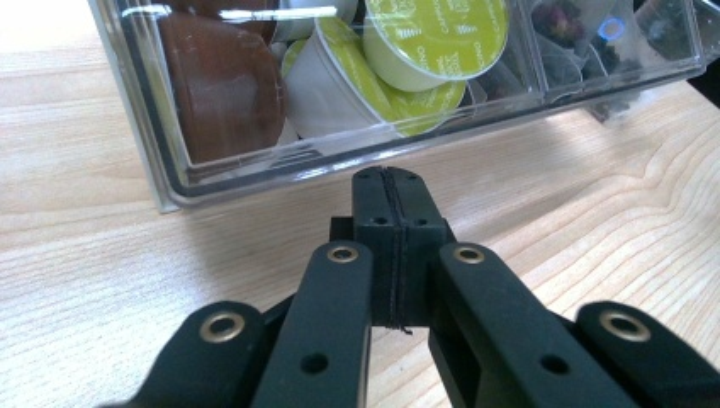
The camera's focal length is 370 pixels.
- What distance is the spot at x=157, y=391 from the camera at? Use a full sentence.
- The spot at x=157, y=391 has a depth from the camera of 4.8 cm.
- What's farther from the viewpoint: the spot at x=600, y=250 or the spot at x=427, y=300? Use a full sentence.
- Out of the spot at x=600, y=250 and the spot at x=427, y=300, the one further from the camera is the spot at x=600, y=250.
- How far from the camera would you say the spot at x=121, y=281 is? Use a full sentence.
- Seen from the camera, the spot at x=121, y=281 lies at a depth of 13.9 cm.
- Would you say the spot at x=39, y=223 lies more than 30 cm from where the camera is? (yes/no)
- no
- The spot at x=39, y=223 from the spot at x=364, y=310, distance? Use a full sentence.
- distance from the spot at x=39, y=223 to the spot at x=364, y=310 is roughly 14.9 cm
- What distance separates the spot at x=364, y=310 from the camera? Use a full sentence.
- The distance between the camera and the spot at x=364, y=310 comes out to 6.2 cm.
